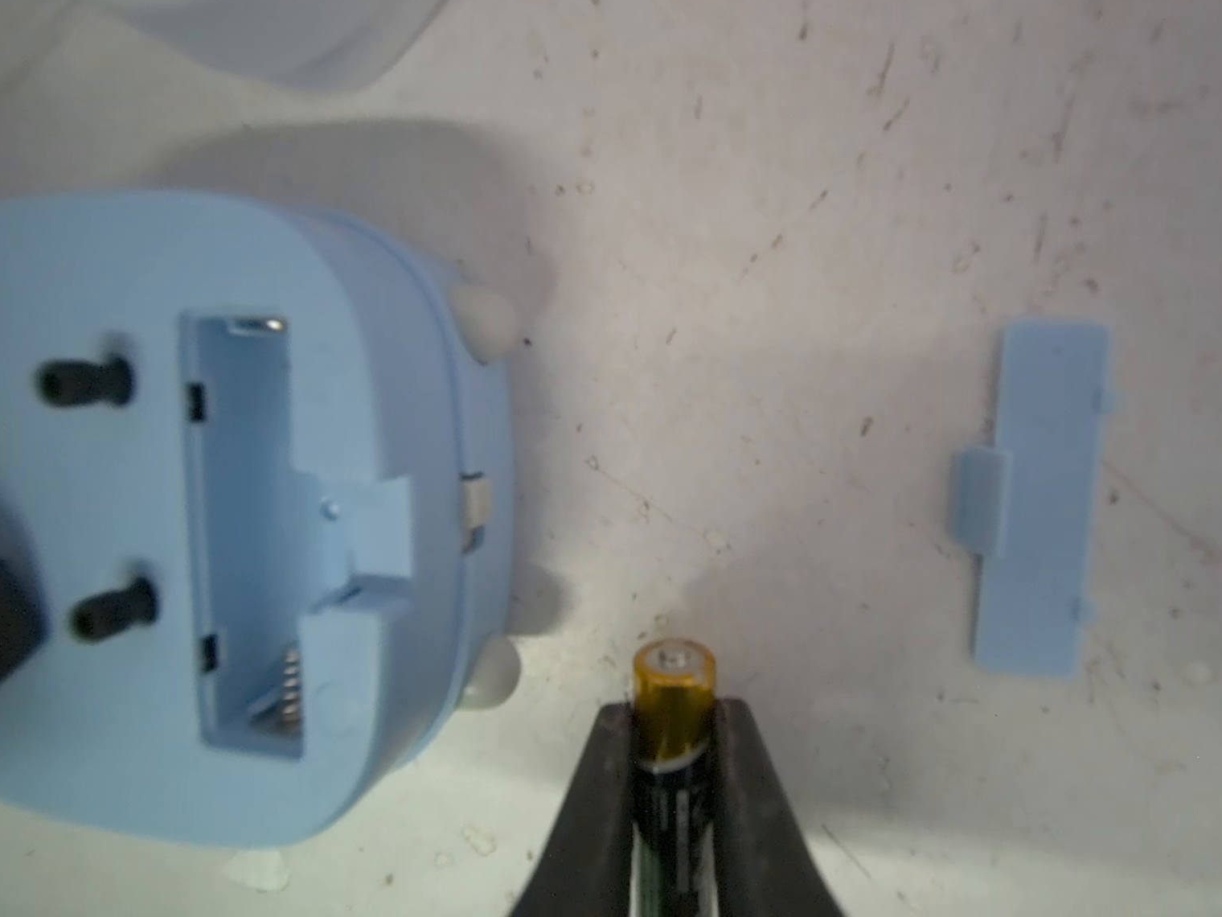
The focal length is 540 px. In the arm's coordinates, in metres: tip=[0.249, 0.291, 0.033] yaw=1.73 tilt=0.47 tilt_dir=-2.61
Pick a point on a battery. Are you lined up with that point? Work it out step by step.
Battery: pixel (672, 679)
Spot straight below the gripper: (672, 731)
Gap right in the picture ≈ 0.002 m
Gap up in the picture ≈ 0.013 m
Picture right, in the arm's axes = (cos(yaw), sin(yaw)) = (cos(1.73), sin(1.73)) = (-0.159, 0.987)
Picture up, in the arm's axes = (-sin(yaw), cos(yaw)) = (-0.987, -0.159)
Move = gap right × picture right + gap up × picture up = 0.002 × (-0.159, 0.987) + 0.013 × (-0.987, -0.159) = (-0.013, 0.000) m
Target = tip + move = (0.249, 0.291) + (-0.013, 0.000) = (0.236, 0.291) m
Length of the move = √((-0.013)² + 0.000²) = 0.013 m
Lined up (within 0.02 m)? 0.013 < 0.02, so yes
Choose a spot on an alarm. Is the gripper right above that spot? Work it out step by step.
Alarm: pixel (198, 495)
Spot straight below the gripper: (672, 731)
Gap right in the picture ≈ -0.062 m
Gap up in the picture ≈ 0.041 m
Picture right, in the arm's axes = (cos(yaw), sin(yaw)) = (cos(1.73), sin(1.73)) = (-0.159, 0.987)
Picture up, in the arm's axes = (-sin(yaw), cos(yaw)) = (-0.987, -0.159)
Move = gap right × picture right + gap up × picture up = -0.062 × (-0.159, 0.987) + 0.041 × (-0.987, -0.159) = (-0.031, -0.068) m
Target = tip + move = (0.249, 0.291) + (-0.031, -0.068) = (0.218, 0.223) m
Length of the move = √((-0.031)² + (-0.068)²) = 0.075 m
Lined up (within 0.02 m)? 0.075 ≥ 0.02, so no
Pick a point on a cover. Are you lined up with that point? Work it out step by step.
Cover: pixel (1031, 504)
Spot straight below the gripper: (672, 731)
Gap right in the picture ≈ 0.062 m
Gap up in the picture ≈ 0.038 m
Picture right, in the arm's axes = (cos(yaw), sin(yaw)) = (cos(1.73), sin(1.73)) = (-0.159, 0.987)
Picture up, in the arm's axes = (-sin(yaw), cos(yaw)) = (-0.987, -0.159)
Move = gap right × picture right + gap up × picture up = 0.062 × (-0.159, 0.987) + 0.038 × (-0.987, -0.159) = (-0.047, 0.055) m
Target = tip + move = (0.249, 0.291) + (-0.047, 0.055) = (0.202, 0.346) m
Length of the move = √((-0.047)² + 0.055²) = 0.072 m
Lined up (within 0.02 m)? 0.072 ≥ 0.02, so no
